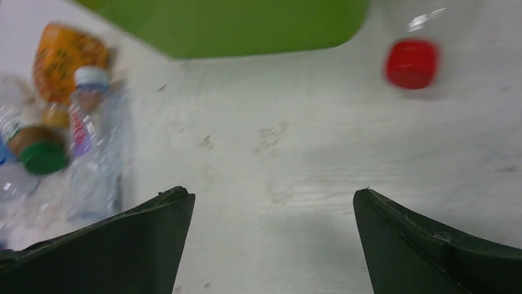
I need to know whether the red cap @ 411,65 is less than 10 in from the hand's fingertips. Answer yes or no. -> yes
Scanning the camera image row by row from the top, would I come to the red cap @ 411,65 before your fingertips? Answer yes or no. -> yes
